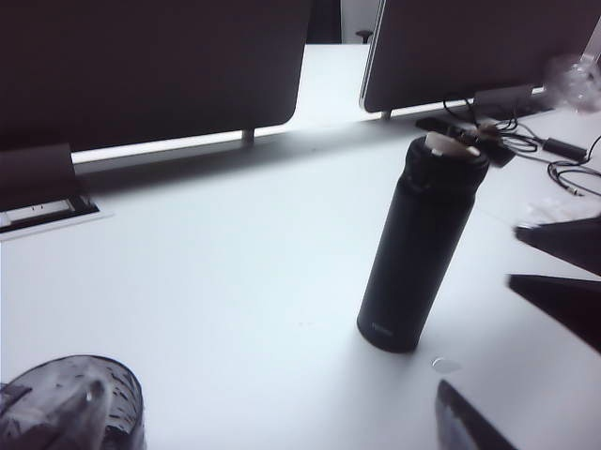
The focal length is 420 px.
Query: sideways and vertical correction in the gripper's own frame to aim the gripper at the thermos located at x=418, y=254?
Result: To center the thermos located at x=418, y=254 on the tool axis, the gripper moves 10.1 centimeters to the right and 11.8 centimeters down.
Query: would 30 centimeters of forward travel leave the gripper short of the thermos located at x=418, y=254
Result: no
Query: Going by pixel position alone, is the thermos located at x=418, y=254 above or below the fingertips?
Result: In the image, the thermos located at x=418, y=254 is above the fingertips.
